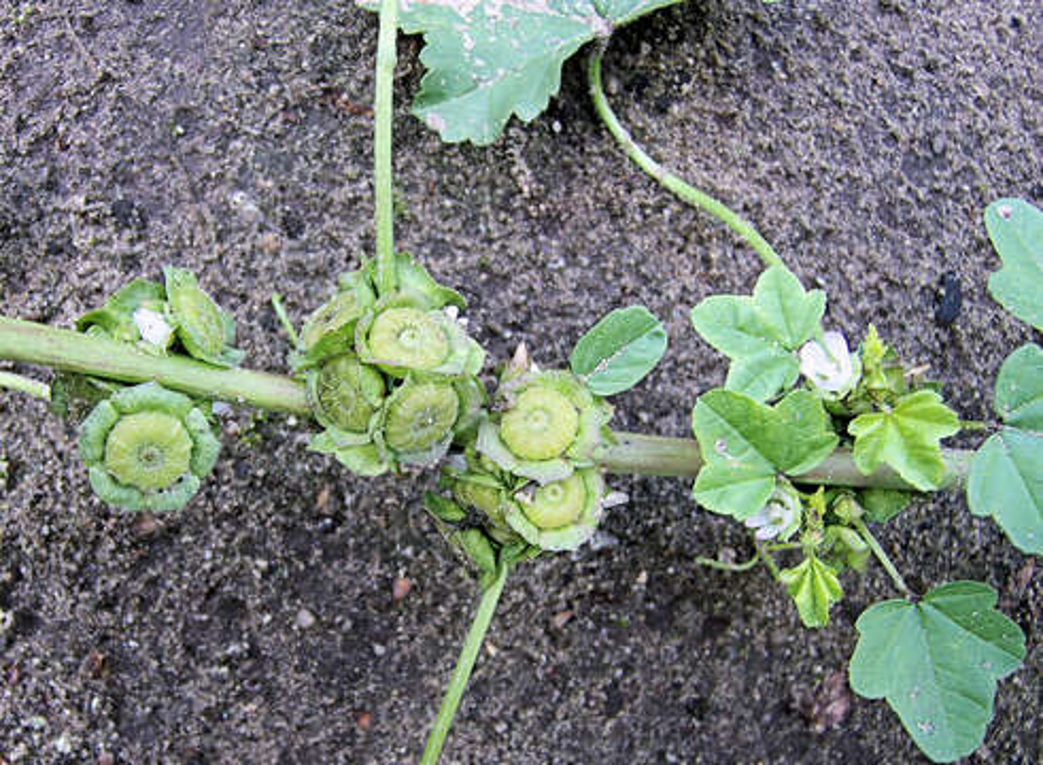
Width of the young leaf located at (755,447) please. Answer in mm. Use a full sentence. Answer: The width of the young leaf located at (755,447) is 13 mm.
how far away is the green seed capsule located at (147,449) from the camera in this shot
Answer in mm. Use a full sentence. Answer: The range from the camera to the green seed capsule located at (147,449) is 129 mm.
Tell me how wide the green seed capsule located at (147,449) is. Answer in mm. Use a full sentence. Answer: The green seed capsule located at (147,449) is roughly 11 mm across.
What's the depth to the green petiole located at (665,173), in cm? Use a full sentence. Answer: From the lens, the green petiole located at (665,173) is about 16.6 cm away.
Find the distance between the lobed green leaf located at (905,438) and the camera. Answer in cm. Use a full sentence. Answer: Relative to the camera, the lobed green leaf located at (905,438) sits at a depth of 13.4 cm.
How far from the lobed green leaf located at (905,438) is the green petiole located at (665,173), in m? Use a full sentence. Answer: The estimated distance from the lobed green leaf located at (905,438) to the green petiole located at (665,173) is 0.046 m.
